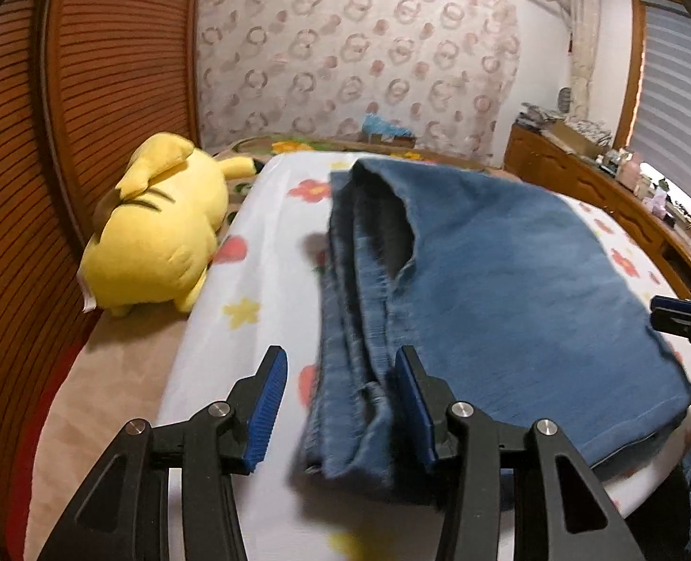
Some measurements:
How far does the point at column 165, row 435 lie from the point of view of this shot? No need to be exact. -> about 7 cm
What's the depth of the yellow plush toy seen at column 158, row 230 in this frame? No need to be exact. -> about 33 cm
Need the farther of the point at column 197, row 386 and the point at column 547, row 203 from the camera. -> the point at column 547, row 203
